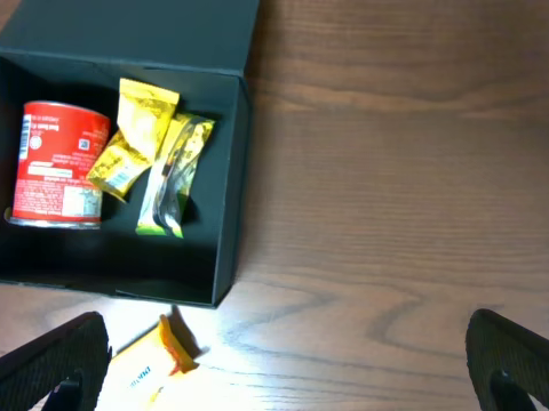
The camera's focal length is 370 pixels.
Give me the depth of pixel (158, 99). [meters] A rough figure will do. 0.33 m
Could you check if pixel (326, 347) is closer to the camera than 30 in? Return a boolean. true
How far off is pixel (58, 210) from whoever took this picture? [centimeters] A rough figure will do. 30 cm
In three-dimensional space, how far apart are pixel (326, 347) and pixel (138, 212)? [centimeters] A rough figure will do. 22 cm
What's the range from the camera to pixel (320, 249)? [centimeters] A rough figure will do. 36 cm
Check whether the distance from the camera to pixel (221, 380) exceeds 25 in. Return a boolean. false
